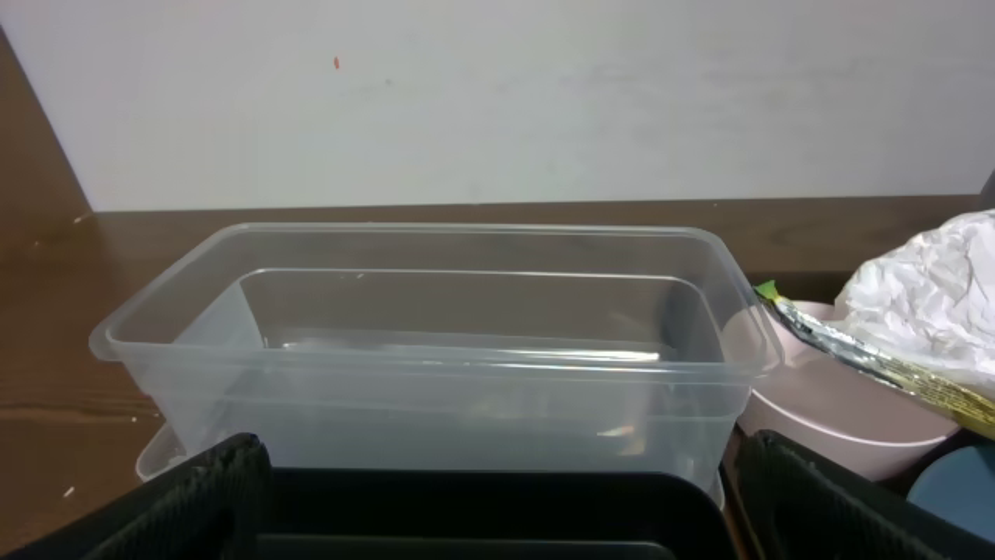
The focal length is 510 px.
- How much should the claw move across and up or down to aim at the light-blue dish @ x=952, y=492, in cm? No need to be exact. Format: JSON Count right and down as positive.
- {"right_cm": 21, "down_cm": 12}
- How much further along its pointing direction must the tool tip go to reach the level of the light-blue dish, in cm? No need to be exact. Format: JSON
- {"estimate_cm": 9}
